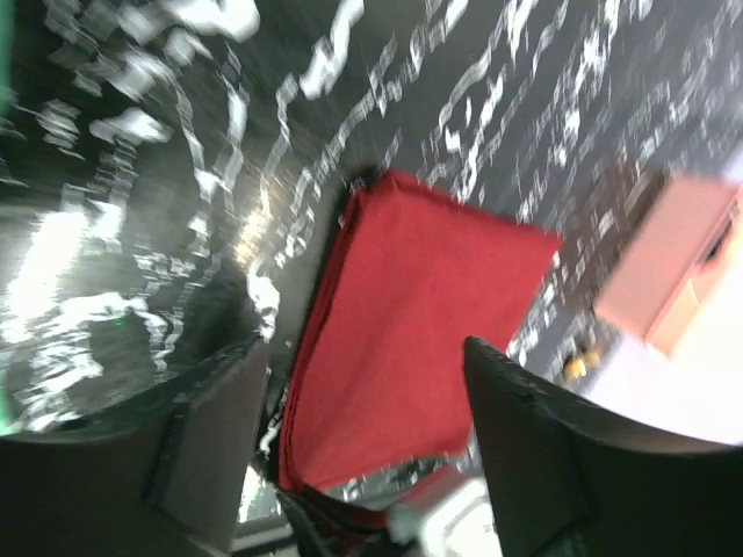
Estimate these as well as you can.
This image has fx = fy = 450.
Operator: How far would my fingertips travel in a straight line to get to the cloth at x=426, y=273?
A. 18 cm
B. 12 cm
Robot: A.
